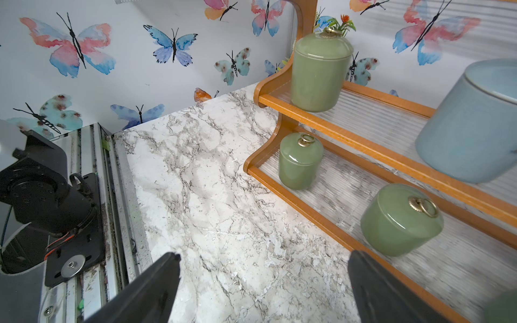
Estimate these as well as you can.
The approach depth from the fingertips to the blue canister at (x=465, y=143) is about 9.7 centimetres.
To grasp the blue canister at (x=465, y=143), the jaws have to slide right.
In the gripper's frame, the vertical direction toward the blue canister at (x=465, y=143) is up.
